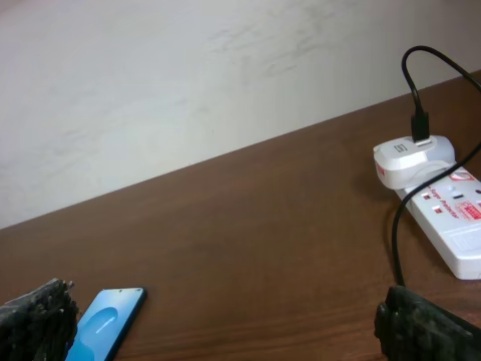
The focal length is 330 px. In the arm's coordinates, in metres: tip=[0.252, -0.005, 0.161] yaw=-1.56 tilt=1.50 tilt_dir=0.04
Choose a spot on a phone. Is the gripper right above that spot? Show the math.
Phone: pixel (104, 325)
Spot straight below the gripper: below the image
Gap right in the image ~ -0.209 m
Gap up in the image ~ 0.161 m
Image right, in the arm's axes = (cos(yaw), sin(yaw)) = (cos(-1.56), sin(-1.56)) = (0.011, -1.000)
Image up, in the arm's axes = (-sin(yaw), cos(yaw)) = (1.000, 0.011)
Move = gap right * image right + gap up * image up = -0.209 * (0.011, -1.000) + 0.161 * (1.000, 0.011) = (0.159, 0.211) m
Target = tip + move = (0.252, -0.005) + (0.159, 0.211) = (0.411, 0.206) m
Length of the move = sqrt(0.159**2 + 0.211**2) = 0.264 m
Lined up (within 0.02 m)? 0.264 >= 0.02, so no
